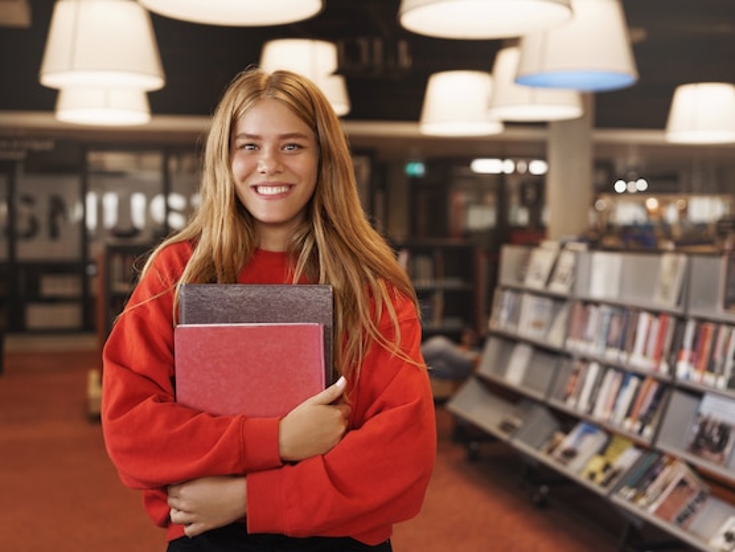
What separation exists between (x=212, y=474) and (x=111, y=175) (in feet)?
42.8

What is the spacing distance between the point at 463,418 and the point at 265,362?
5754mm

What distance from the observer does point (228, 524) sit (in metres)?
1.78

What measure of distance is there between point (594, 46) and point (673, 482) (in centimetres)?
205

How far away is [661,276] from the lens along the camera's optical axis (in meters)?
5.07

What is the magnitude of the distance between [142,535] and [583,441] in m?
2.54

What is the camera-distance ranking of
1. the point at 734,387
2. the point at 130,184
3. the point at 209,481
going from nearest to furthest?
the point at 209,481 < the point at 734,387 < the point at 130,184

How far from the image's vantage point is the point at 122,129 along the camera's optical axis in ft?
44.1

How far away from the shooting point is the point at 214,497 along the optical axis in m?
1.69

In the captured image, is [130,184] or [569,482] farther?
[130,184]

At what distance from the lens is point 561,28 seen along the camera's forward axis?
4.34 metres

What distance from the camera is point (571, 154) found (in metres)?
10.8

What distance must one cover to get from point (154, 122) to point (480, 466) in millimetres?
7502

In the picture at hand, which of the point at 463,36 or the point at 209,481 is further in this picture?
the point at 463,36

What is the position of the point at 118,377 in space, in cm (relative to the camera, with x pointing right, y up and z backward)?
(-44, -18, -173)

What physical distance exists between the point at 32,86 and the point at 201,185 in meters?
11.2

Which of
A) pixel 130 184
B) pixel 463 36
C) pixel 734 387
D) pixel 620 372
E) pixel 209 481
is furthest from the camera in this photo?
pixel 130 184

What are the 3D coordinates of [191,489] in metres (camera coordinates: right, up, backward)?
(-0.30, -0.37, -1.69)

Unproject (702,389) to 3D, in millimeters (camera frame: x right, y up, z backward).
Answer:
(1573, -534, -4589)

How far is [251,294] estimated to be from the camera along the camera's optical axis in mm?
1754

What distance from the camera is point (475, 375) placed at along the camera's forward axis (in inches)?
295

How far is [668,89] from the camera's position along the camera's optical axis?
14.3 meters

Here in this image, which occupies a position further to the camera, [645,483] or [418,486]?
[645,483]
